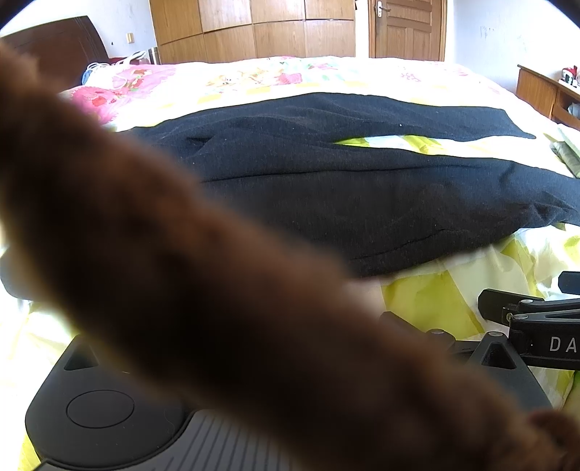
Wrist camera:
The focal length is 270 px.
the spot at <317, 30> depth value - 1723 millimetres
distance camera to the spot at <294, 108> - 379 millimetres
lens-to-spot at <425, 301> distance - 162 millimetres
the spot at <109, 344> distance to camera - 66 millimetres
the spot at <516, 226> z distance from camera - 176 millimetres
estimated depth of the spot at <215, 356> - 69 millimetres
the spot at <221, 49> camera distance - 1797 millimetres
